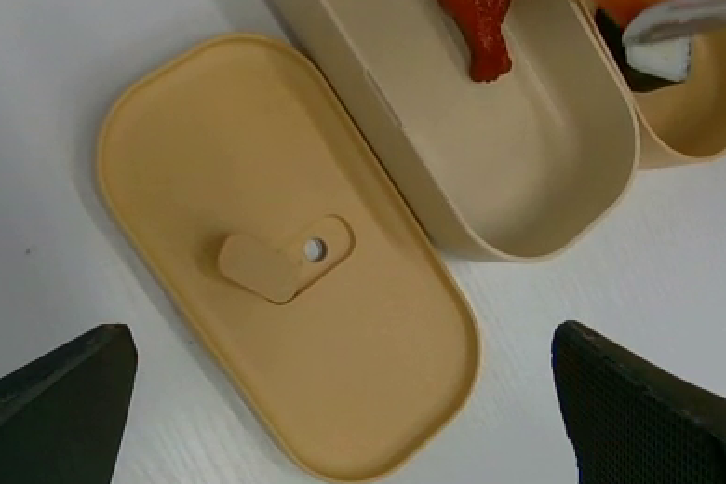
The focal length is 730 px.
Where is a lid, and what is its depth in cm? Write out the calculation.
Position in the image: (241, 177)
Endpoints: (162, 69), (428, 440)
Span in pixels = sqrt((428 - 162)^2 + (440 - 69)^2) = 457 px
True span: about 18.6 cm
Depth = focal length * true span / span in pixels = 730 * 18.6 / 457 = 29.7 cm
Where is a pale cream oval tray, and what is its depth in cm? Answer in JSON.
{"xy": [505, 164], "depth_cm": 33.6}
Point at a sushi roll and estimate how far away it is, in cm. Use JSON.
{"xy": [654, 66], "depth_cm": 33.9}
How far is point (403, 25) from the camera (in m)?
0.320
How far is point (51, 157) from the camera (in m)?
0.269
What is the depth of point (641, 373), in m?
0.111
